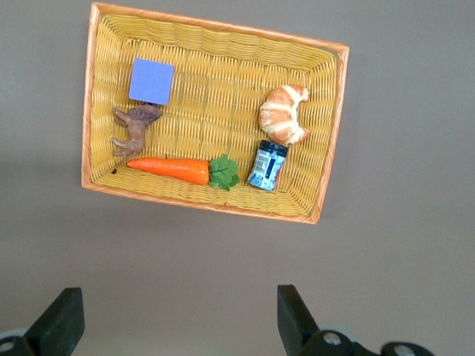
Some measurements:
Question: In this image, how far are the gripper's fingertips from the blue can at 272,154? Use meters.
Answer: The gap is 0.403 meters.

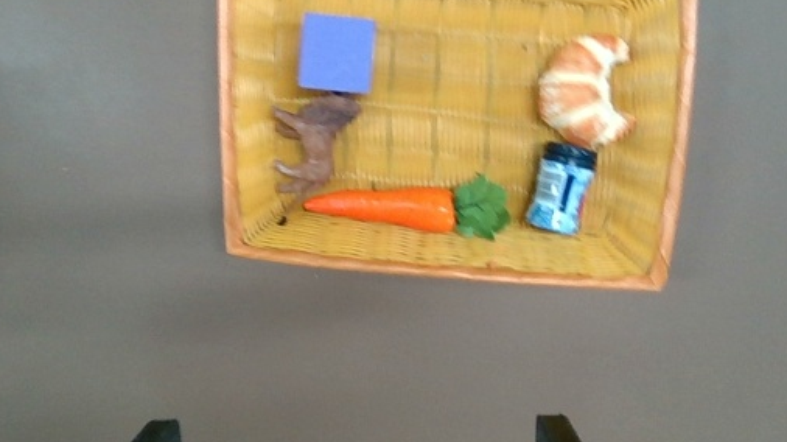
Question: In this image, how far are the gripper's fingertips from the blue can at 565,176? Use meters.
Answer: The gap is 0.405 meters.

